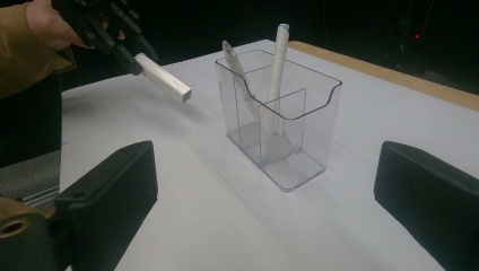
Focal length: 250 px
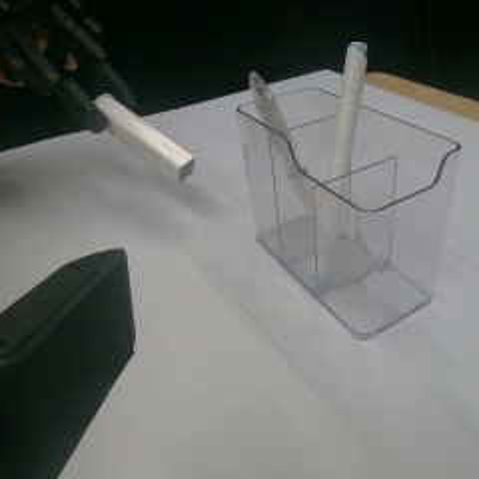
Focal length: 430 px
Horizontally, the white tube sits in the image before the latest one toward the left.
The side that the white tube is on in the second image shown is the left.
